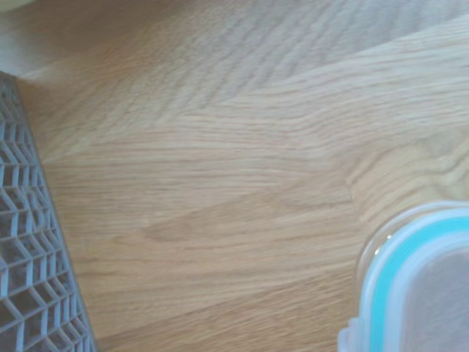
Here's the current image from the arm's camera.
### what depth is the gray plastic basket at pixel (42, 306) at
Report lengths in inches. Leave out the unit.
8.3

